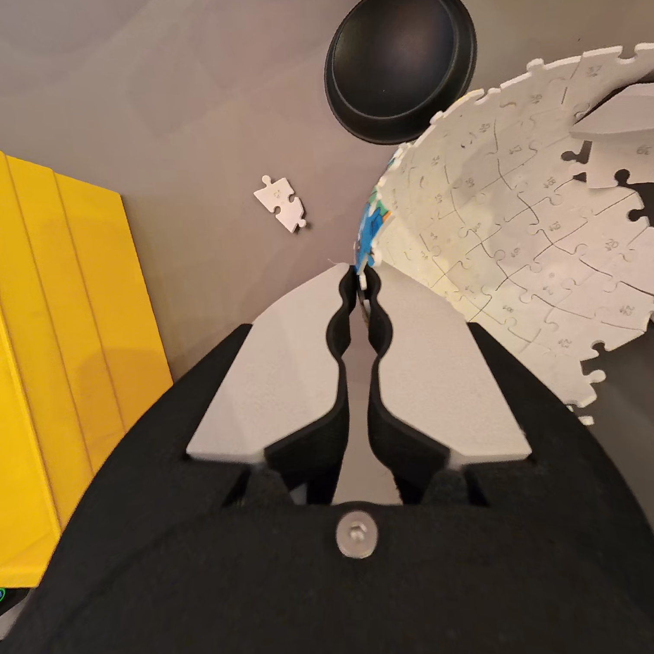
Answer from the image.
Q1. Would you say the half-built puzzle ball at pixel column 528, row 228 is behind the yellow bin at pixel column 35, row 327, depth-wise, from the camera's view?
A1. no

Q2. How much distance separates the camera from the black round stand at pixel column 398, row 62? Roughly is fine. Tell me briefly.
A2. 178 millimeters or so.

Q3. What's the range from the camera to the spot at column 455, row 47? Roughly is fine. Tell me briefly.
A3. Depth: 166 millimeters.

